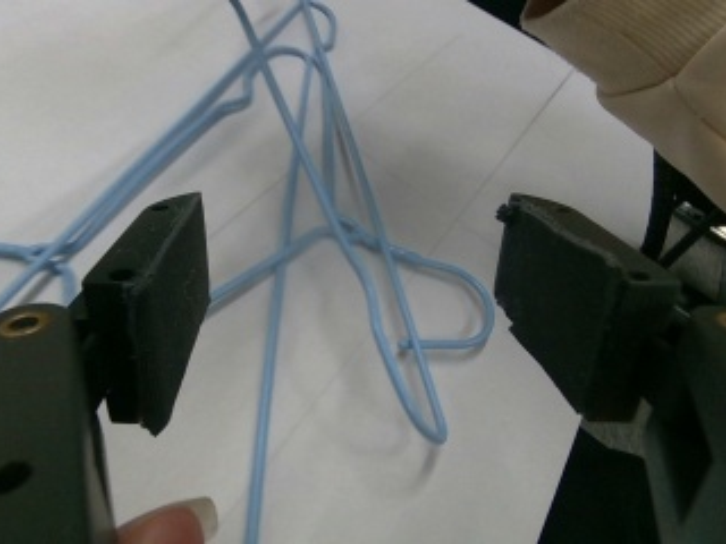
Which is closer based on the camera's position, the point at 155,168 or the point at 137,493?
the point at 137,493

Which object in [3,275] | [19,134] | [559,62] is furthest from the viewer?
[559,62]

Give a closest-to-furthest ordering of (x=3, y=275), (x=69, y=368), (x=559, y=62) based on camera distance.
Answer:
1. (x=69, y=368)
2. (x=3, y=275)
3. (x=559, y=62)

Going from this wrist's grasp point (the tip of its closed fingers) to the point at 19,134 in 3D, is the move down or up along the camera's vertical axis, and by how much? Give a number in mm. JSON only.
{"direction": "up", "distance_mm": 67}

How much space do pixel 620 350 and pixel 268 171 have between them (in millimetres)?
229

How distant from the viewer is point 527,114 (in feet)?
1.26

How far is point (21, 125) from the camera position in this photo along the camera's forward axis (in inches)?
9.57

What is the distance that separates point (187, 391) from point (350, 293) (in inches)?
3.65

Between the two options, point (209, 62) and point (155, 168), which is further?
point (209, 62)

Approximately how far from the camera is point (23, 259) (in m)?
0.21

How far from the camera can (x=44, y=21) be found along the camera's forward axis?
287mm

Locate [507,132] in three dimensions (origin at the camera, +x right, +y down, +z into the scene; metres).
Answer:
(0.103, -0.101, 0.365)

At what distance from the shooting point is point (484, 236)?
30.1cm

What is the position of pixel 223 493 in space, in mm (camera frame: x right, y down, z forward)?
(-54, 85, 184)

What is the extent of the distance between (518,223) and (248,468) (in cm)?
14.6

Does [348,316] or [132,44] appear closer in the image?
[348,316]

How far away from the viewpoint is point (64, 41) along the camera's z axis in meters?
0.28

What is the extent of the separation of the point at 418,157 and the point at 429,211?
4.4 cm

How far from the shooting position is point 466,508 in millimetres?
212

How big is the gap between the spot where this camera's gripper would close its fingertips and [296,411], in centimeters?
12.4

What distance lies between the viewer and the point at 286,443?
202mm

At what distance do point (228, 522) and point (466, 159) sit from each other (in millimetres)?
258

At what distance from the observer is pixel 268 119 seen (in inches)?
11.88

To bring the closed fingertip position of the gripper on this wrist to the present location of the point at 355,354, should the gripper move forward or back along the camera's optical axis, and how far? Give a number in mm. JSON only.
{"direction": "forward", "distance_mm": 126}

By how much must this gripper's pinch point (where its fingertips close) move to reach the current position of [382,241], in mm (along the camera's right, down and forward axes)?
(14, -12, 167)

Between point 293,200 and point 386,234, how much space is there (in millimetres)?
55

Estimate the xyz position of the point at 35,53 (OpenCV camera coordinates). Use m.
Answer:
(-0.192, -0.129, 0.272)
